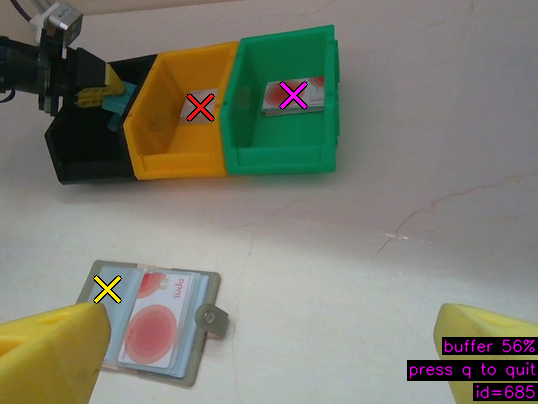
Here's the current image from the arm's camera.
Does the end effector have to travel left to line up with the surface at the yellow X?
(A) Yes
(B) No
A
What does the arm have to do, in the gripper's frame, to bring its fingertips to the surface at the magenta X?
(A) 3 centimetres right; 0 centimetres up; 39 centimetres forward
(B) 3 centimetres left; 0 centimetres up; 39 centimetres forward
A
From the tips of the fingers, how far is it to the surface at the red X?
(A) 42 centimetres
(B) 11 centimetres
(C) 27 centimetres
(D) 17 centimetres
A
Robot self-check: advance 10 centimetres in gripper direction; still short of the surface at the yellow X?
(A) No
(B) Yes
B
